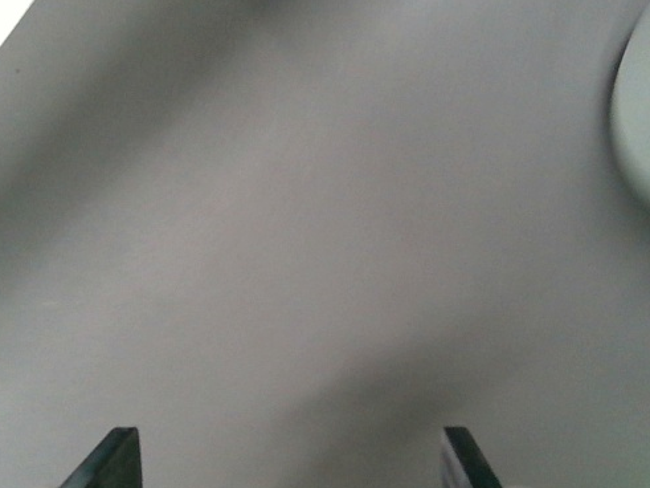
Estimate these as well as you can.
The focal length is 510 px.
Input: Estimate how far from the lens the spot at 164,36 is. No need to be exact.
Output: 0.55 metres
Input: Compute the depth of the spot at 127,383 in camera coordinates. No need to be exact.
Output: 0.66 metres
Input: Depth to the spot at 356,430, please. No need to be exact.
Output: 0.63 metres
